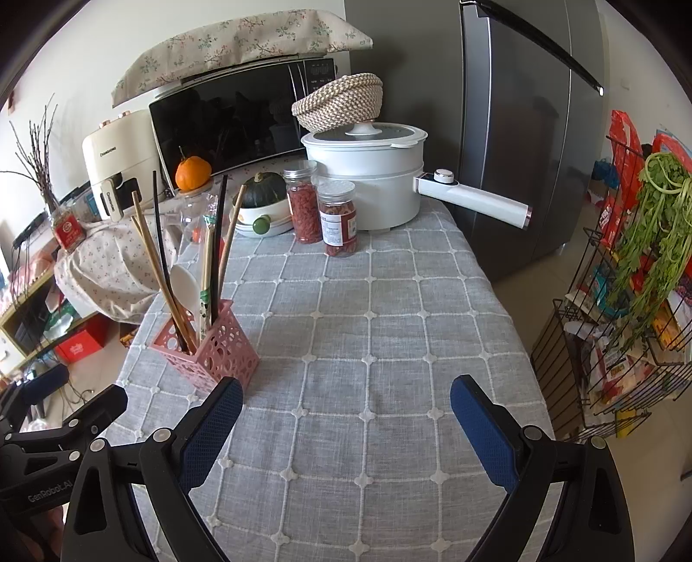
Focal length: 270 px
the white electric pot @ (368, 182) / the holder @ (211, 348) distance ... 0.335 metres
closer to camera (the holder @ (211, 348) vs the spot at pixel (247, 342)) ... The holder @ (211, 348)
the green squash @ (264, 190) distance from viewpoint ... 0.463 metres
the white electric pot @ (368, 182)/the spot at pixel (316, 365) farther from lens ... The white electric pot @ (368, 182)
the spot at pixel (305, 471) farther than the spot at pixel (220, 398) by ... 0.129 metres
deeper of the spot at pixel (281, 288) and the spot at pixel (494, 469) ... The spot at pixel (281, 288)
